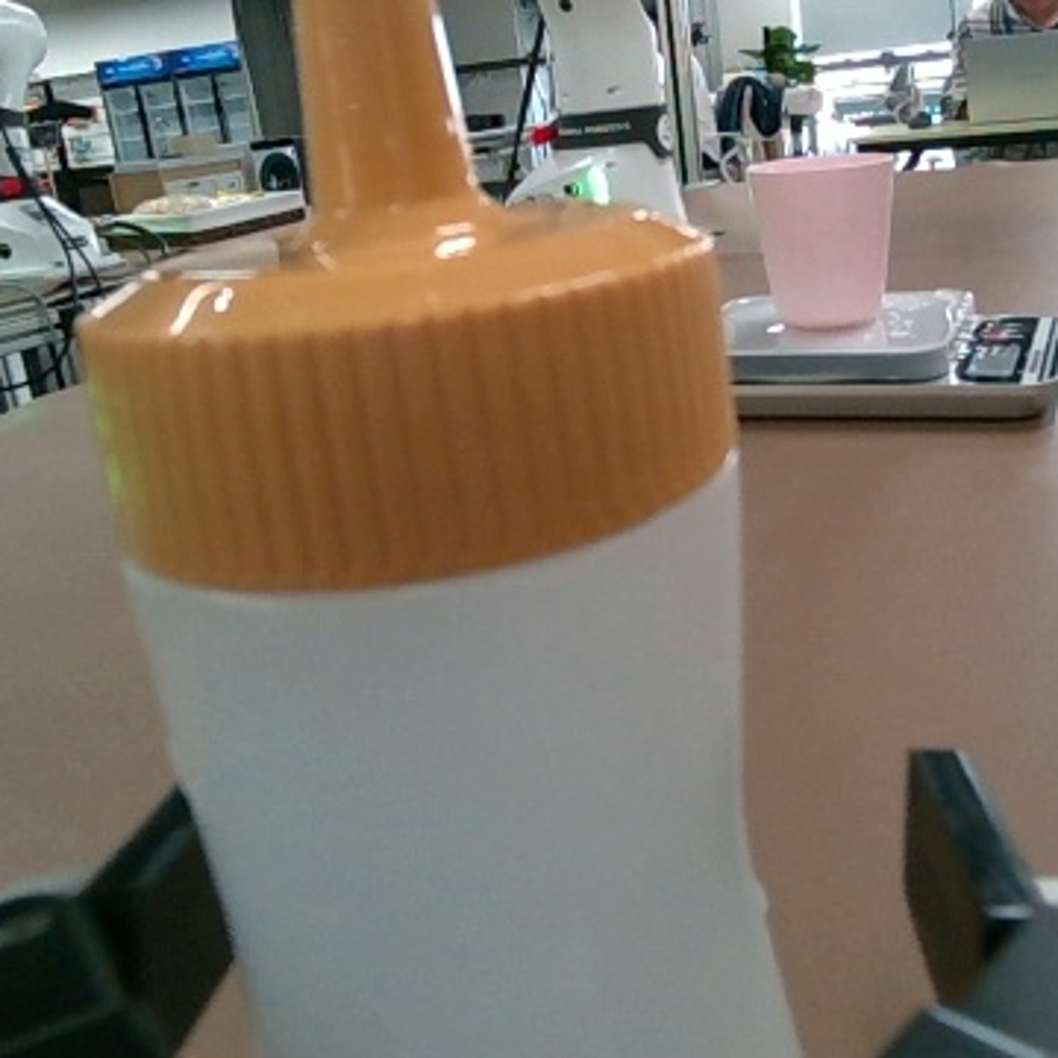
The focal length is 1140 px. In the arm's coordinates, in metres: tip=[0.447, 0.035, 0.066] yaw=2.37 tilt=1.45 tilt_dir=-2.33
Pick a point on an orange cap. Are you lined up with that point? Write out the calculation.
Orange cap: at (462, 386)
Spot straight below the gripper: below the image
Offset right in the image ≈ 0.002 m
Offset up in the image ≈ -0.057 m, after correcting for the viewing angle (in raw pixels, the point is above the landing spot)
Image right, in the arm's axes = (cos(yaw), sin(yaw)) = (cos(2.37), sin(2.37)) = (-0.717, 0.697)
Image up, in the arm's axes = (-sin(yaw), cos(yaw)) = (-0.697, -0.717)
Move = offset right · image right + offset up · image up = 0.002 · (-0.717, 0.697) + (-0.057) · (-0.697, -0.717) = (0.038, 0.042) m
Target = tip + move = (0.447, 0.035) + (0.038, 0.042) = (0.485, 0.077) m
Length of the move = √(0.038² + 0.042²) = 0.057 m
Lined up (within 0.02 m)? 0.057 ≥ 0.02, so no
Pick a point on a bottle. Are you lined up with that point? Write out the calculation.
Bottle: at (421, 474)
Spot straight below the gripper: below the image
Offset right in the image ≈ -0.002 m
Offset up in the image ≈ -0.058 m, after correcting for the viewing angle (in raw pixels, the point is above the landing spot)
Image right, in the arm's axes = (cos(yaw), sin(yaw)) = (cos(2.37), sin(2.37)) = (-0.717, 0.697)
Image up, in the arm's axes = (-sin(yaw), cos(yaw)) = (-0.697, -0.717)
Move = offset right · image right + offset up · image up = -0.002 · (-0.717, 0.697) + (-0.058) · (-0.697, -0.717) = (0.042, 0.040) m
Target = tip + move = (0.447, 0.035) + (0.042, 0.040) = (0.489, 0.075) m
Length of the move = √(0.042² + 0.040²) = 0.058 m
Lined up (within 0.02 m)? 0.058 ≥ 0.02, so no
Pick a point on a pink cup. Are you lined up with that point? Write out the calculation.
Pink cup: at (821, 207)
Spot straight below the gripper: below the image
Offset right in the image ≈ 0.091 m
Offset up in the image ≈ 0.420 m
Image right, in the arm's axes = (cos(yaw), sin(yaw)) = (cos(2.37), sin(2.37)) = (-0.717, 0.697)
Image up, in the arm's axes = (-sin(yaw), cos(yaw)) = (-0.697, -0.717)
Move = offset right · image right + offset up · image up = 0.091 · (-0.717, 0.697) + 0.420 · (-0.697, -0.717) = (-0.358, -0.238) m
Target = tip + move = (0.447, 0.035) + (-0.358, -0.238) = (0.089, -0.203) m
Length of the move = √((-0.358)² + (-0.238)²) = 0.430 m
Lined up (within 0.02 m)? 0.430 ≥ 0.02, so no
